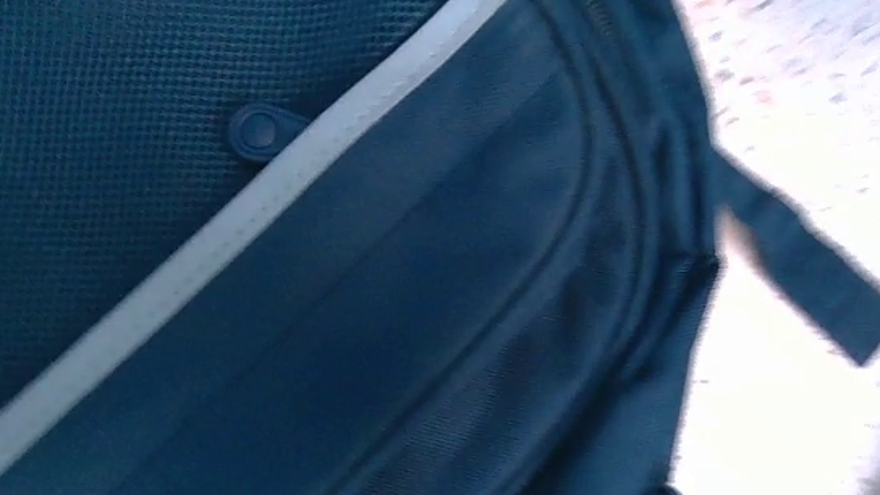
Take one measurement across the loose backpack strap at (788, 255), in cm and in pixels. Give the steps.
True span ~ 2.3 cm
Endpoints: (766, 279), (813, 229)
Span in pixels = sqrt((813 - 766)**2 + (279 - 229)**2) = 69 px
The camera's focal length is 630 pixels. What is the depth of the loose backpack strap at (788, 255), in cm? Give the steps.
Depth = focal length * true span / span in pixels = 630 * 2.3 / 69 = 21.0 cm
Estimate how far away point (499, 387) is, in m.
0.14
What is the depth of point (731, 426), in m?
0.20
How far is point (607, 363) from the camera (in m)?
0.15
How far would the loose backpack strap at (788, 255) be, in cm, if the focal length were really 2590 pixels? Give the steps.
Depth = focal length * true span / span in pixels = 2590 * 2.3 / 69 = 86.3 cm
